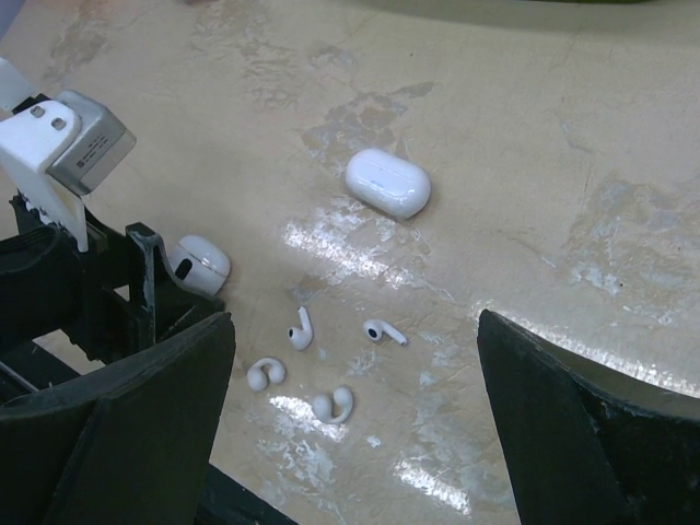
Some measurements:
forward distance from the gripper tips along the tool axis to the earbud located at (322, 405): 33 mm
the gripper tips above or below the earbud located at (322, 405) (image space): above
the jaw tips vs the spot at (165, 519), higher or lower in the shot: higher
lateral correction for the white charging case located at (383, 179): right
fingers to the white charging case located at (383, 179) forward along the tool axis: 162 mm
